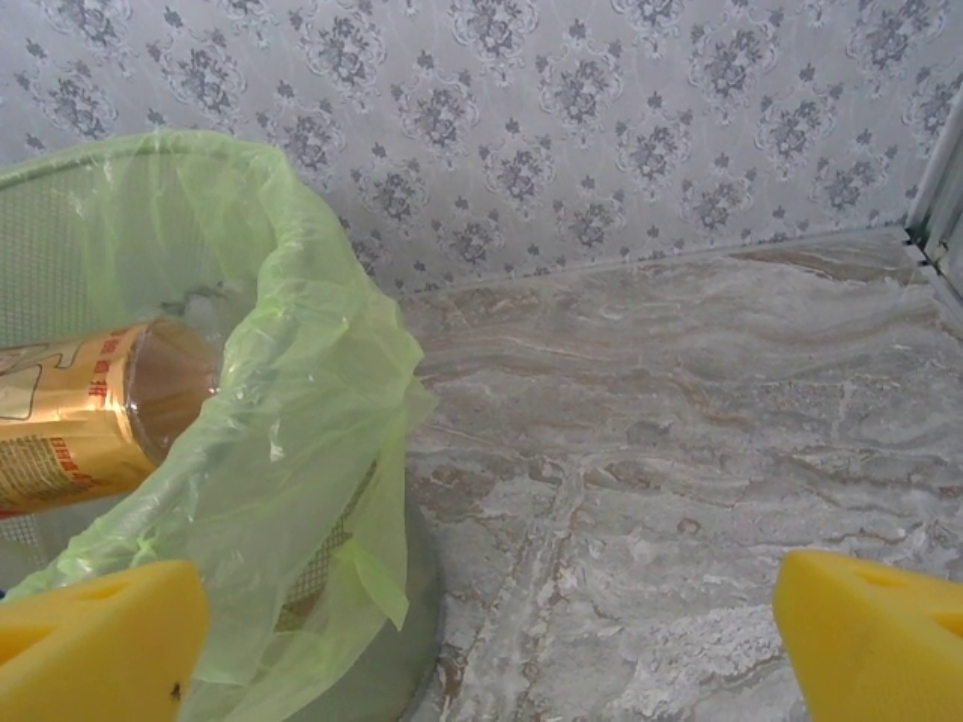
[request] Given the gripper's current pointing direction, how far ahead of the fingertips is the green bag at (303, 453)?
A: 1.1 cm B: 11.6 cm C: 2.4 cm D: 5.3 cm
[reply] D: 5.3 cm
[request] Would a move to the left bring the gripper in line with the green bag at (303, 453)?
A: Yes B: No
[reply] A: Yes
